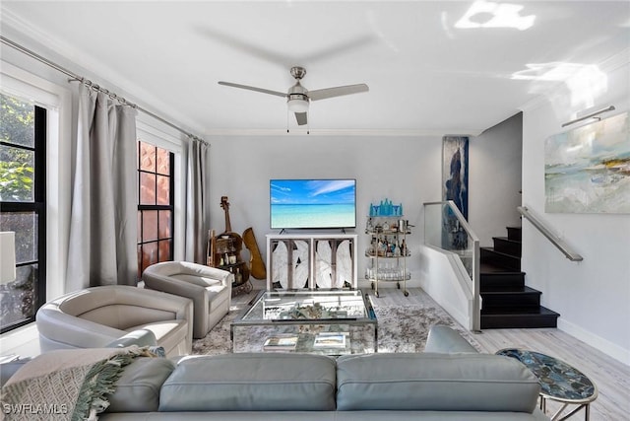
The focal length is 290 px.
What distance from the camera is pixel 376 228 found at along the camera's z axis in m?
4.27

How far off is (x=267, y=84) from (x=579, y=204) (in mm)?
3177

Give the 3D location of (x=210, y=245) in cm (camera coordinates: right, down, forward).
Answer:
(-142, 48, 388)

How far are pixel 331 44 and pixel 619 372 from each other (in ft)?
11.0

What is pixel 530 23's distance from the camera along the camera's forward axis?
189 cm

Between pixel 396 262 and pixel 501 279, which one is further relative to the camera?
pixel 396 262

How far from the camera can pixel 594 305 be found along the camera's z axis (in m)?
2.61

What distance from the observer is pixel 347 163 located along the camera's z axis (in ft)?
15.0

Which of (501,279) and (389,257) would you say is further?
(389,257)

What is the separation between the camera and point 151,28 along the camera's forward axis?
6.43ft

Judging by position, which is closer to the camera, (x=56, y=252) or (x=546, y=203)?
(x=56, y=252)

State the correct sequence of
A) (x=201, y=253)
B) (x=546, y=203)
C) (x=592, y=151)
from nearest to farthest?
(x=592, y=151)
(x=546, y=203)
(x=201, y=253)

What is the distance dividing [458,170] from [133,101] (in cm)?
450

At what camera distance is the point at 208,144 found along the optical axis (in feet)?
14.6

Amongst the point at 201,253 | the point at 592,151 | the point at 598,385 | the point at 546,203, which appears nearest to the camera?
the point at 598,385

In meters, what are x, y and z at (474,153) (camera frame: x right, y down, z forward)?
(2.58, -0.92, 4.61)

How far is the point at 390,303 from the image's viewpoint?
379 cm

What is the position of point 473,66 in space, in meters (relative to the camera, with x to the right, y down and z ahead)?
(1.36, -1.23, 2.44)

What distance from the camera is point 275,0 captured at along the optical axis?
67.1 inches

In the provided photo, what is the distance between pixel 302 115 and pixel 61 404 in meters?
2.42

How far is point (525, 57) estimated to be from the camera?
7.61 feet

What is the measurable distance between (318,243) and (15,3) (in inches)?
139

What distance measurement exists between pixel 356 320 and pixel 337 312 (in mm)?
267
